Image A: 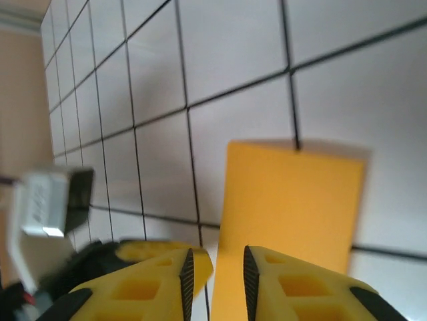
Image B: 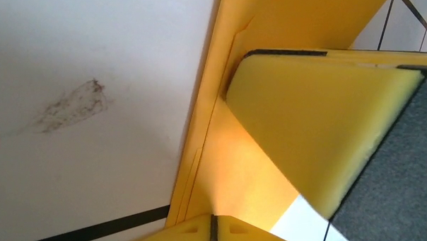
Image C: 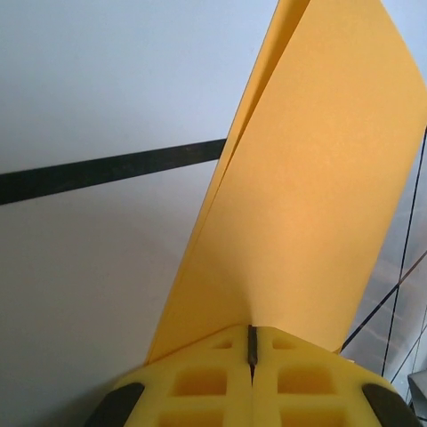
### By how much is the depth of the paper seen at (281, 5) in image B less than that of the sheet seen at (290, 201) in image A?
7.5cm

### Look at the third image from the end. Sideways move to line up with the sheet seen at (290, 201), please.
4.5cm to the right

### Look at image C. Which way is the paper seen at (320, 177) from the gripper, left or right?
right

